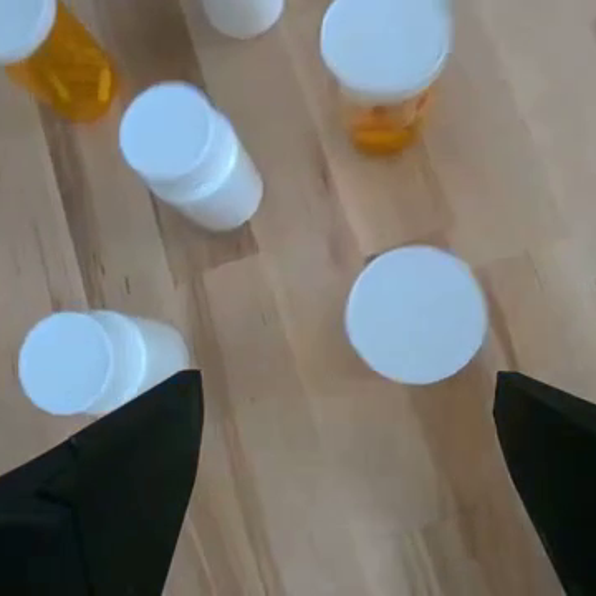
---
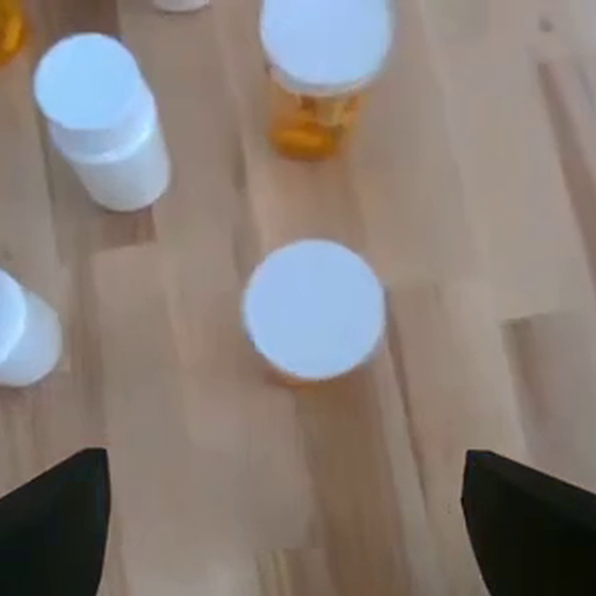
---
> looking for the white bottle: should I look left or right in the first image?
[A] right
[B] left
[B] left
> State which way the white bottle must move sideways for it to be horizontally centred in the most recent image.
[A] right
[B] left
[A] right
